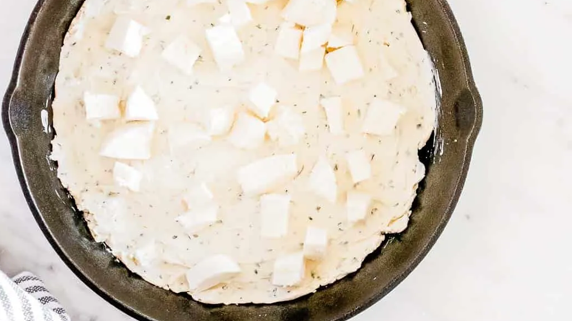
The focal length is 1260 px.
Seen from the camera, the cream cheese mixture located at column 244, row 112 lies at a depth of 28.4 in.
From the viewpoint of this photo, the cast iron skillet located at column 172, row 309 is 28.5 in away.
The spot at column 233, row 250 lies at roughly 28.7 in from the camera.
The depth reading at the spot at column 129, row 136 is 28.0 in.
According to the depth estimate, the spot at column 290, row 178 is 28.5 in from the camera.
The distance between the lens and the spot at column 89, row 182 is 28.6 in.
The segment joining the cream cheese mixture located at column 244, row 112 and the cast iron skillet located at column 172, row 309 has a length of 4.7 in.
